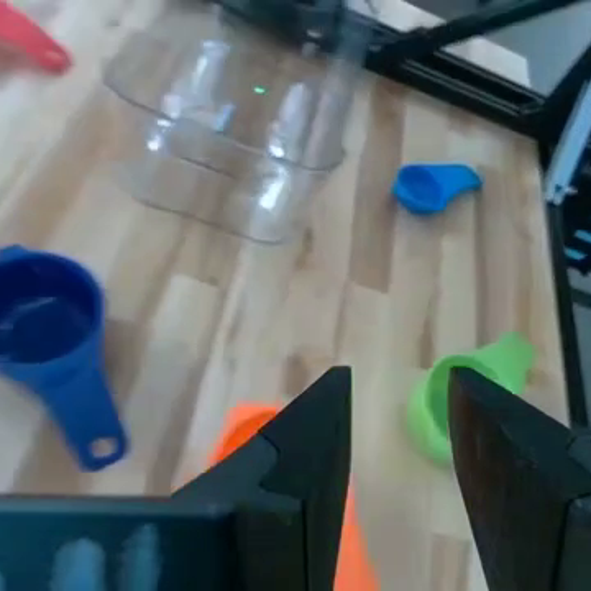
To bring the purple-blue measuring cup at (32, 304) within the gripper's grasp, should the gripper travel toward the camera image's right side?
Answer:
no
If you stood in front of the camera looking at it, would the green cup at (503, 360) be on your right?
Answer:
no
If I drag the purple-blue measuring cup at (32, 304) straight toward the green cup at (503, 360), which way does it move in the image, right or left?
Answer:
right
